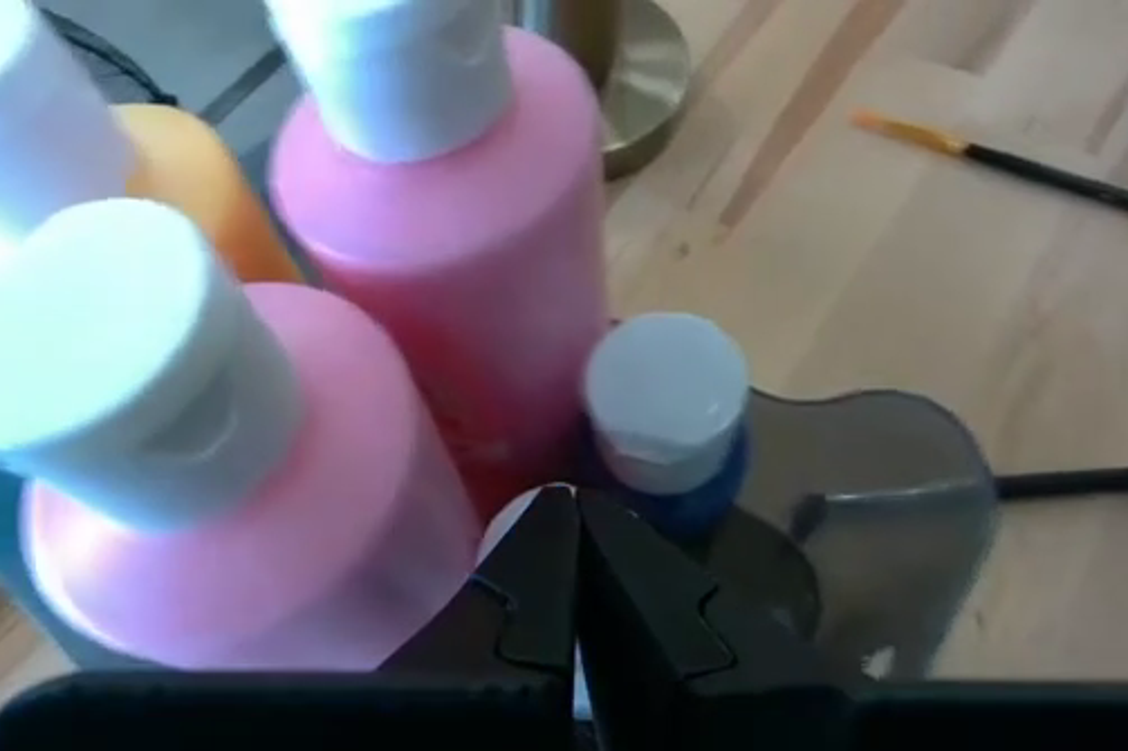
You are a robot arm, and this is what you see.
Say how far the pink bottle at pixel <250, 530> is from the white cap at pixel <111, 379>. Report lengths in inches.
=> Around 1 inch.
